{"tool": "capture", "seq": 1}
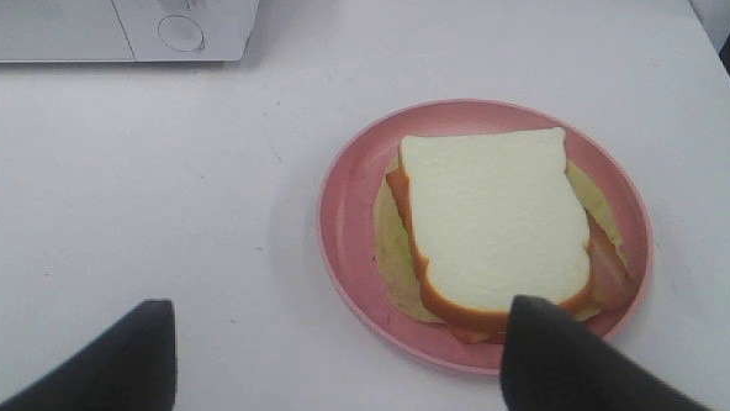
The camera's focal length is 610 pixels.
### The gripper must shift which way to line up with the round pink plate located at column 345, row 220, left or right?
Right

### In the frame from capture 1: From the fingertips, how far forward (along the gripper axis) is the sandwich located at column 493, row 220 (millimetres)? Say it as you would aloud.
Two hundred thirty-four millimetres

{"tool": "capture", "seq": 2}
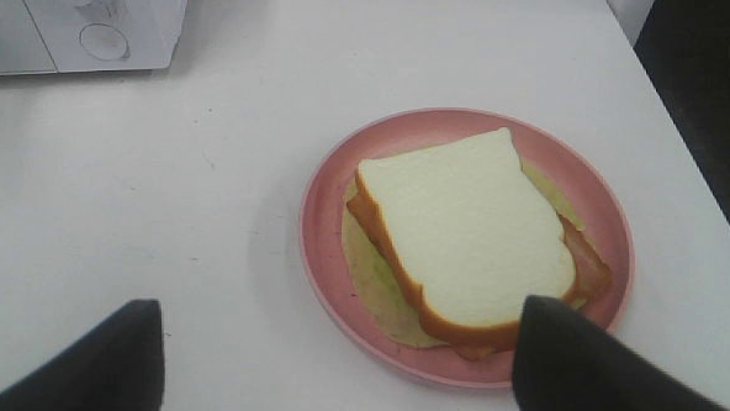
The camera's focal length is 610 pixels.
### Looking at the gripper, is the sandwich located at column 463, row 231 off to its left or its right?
Right

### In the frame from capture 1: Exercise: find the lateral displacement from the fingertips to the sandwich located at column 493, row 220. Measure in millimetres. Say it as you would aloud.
Right ninety-eight millimetres

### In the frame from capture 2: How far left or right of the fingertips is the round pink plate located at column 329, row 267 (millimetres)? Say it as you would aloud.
Left one millimetre

